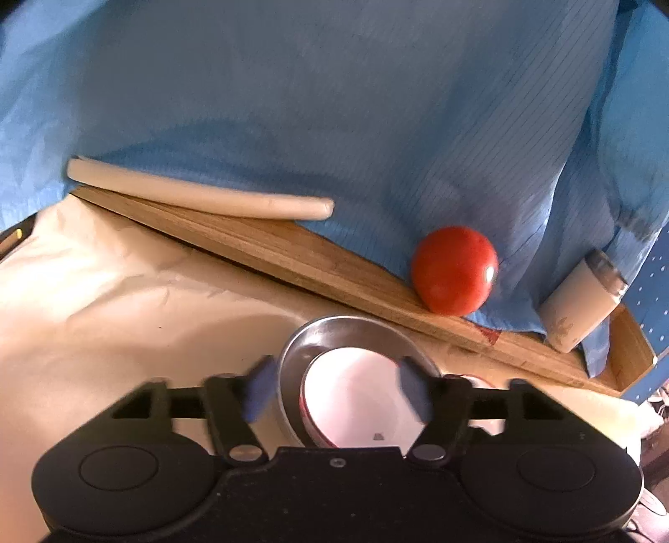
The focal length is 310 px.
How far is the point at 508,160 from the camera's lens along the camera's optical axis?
0.19 m

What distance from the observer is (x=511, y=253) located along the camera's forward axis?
0.870 feet

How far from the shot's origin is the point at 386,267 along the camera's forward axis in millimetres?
258

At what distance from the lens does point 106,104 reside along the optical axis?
16.0cm

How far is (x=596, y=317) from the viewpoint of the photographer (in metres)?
0.24

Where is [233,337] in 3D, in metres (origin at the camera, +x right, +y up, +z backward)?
(-0.081, -0.038, -0.231)

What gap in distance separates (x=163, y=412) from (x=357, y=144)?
0.757 feet

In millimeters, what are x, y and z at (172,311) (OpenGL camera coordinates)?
(-132, -18, -223)

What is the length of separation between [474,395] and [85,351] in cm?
24.0

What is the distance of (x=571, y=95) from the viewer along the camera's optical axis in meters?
0.14

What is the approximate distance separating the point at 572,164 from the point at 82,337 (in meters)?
0.45

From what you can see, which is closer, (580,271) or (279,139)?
(279,139)

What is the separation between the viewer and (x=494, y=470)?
0.05 meters

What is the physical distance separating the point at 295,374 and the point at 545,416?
0.15 meters

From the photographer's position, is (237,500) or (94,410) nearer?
(237,500)

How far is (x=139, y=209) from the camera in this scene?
20.4 cm

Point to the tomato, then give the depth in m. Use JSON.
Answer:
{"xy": [454, 270], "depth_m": 0.215}

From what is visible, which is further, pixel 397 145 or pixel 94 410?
pixel 397 145
